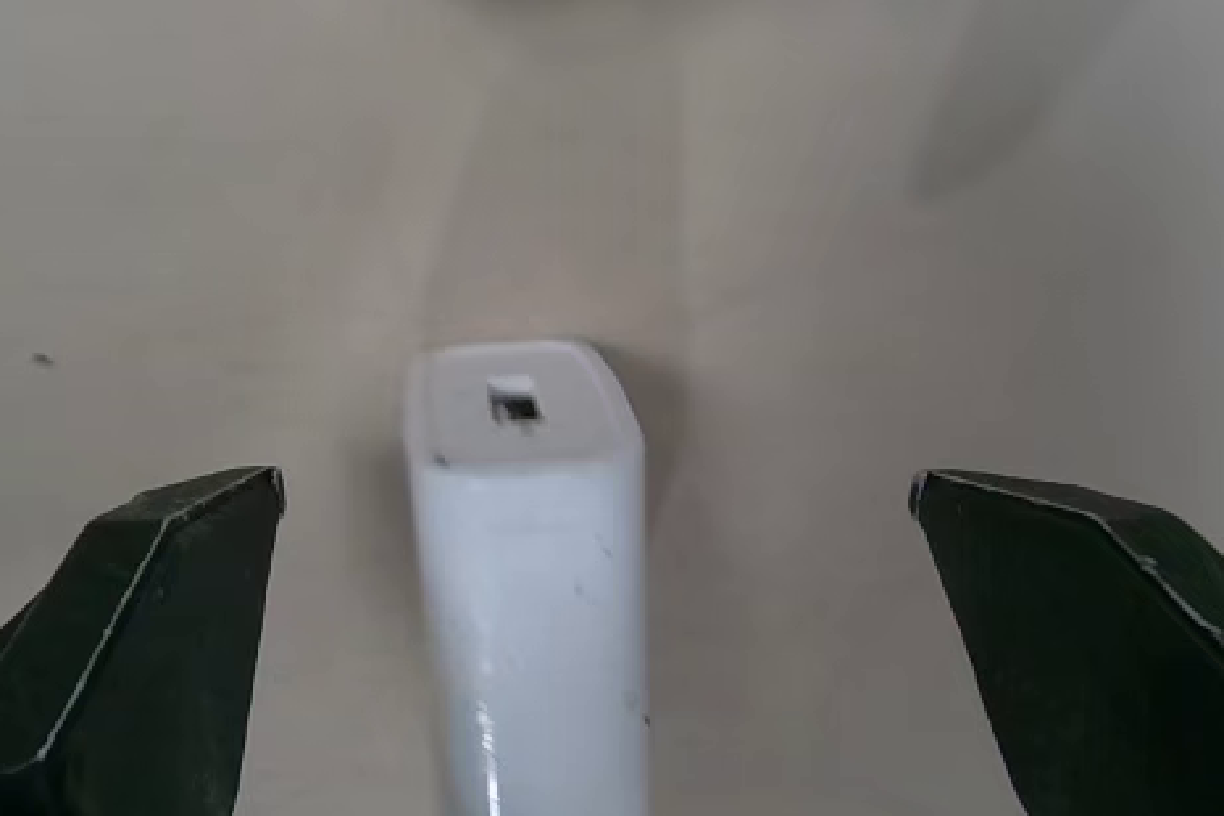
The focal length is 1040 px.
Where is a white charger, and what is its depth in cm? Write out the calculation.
Position in the image: (525, 590)
Edge pixels: (426, 610), (644, 598)
Size in pixels = √((644 − 426)² + (610 − 598)²) = 218 px
Physical size ≈ 2.4 cm
Distance from the camera = focal length × physical size ÷ size in pixels = 1040 × 2.4 ÷ 218 = 11.4 cm
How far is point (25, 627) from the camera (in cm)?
6.6
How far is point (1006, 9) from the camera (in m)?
0.127
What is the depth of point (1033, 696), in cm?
8.4
